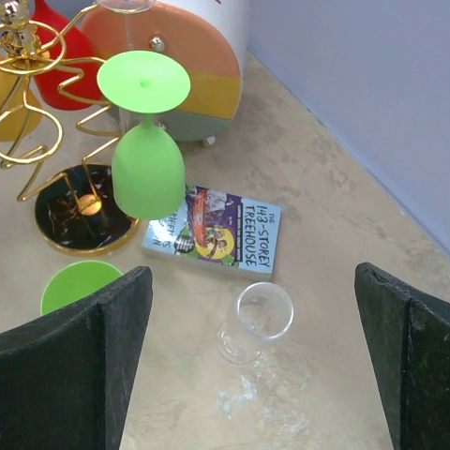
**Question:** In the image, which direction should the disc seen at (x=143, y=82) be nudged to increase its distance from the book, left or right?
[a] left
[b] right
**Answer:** a

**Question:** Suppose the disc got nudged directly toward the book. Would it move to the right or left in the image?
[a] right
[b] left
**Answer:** a

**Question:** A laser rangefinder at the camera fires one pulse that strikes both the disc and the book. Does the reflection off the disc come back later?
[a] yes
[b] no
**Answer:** b

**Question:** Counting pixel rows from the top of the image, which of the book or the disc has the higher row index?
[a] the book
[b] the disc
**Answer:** a

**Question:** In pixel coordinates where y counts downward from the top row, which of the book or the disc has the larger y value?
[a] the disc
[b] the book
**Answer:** b

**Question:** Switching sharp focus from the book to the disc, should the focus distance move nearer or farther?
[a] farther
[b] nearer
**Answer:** b

